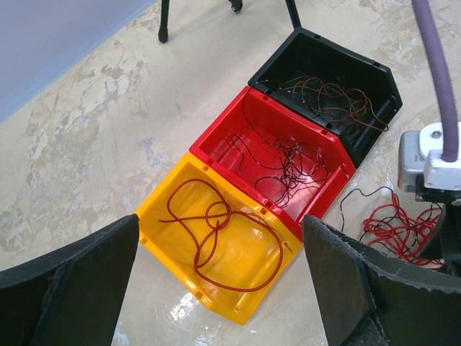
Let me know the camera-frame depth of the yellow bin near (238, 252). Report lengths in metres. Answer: 0.376m.
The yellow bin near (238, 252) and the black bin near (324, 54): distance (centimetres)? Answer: 30.1cm.
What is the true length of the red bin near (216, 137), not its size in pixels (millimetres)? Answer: 180mm.
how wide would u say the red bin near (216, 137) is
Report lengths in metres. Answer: 0.118m.
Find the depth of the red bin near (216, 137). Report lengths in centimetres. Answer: 37.4cm.
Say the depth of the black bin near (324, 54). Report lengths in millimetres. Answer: 395mm.
